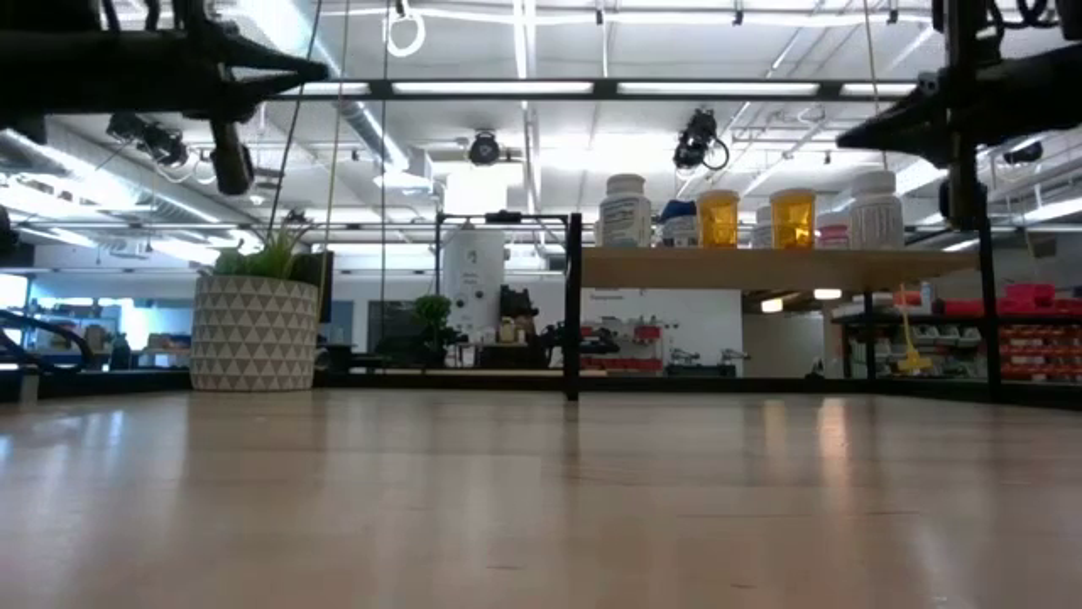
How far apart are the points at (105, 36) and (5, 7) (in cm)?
6.9
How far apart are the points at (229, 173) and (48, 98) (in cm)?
11.8
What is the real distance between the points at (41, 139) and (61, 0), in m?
0.10
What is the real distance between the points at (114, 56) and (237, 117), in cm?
8.1
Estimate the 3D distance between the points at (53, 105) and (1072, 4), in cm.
73.3
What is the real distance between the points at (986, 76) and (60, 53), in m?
0.65
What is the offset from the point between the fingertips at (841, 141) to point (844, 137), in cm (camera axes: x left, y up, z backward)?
0.1, 0.1, 0.8
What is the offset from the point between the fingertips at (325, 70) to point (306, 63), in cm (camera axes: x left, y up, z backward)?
0.9, -0.1, 1.5
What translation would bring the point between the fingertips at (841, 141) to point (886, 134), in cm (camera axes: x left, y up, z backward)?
-2.9, 0.1, 1.4
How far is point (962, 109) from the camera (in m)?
0.42
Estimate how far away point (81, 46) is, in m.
0.38
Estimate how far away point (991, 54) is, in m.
0.43
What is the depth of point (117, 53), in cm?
38.5
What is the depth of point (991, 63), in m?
0.42
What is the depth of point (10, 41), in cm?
37.1
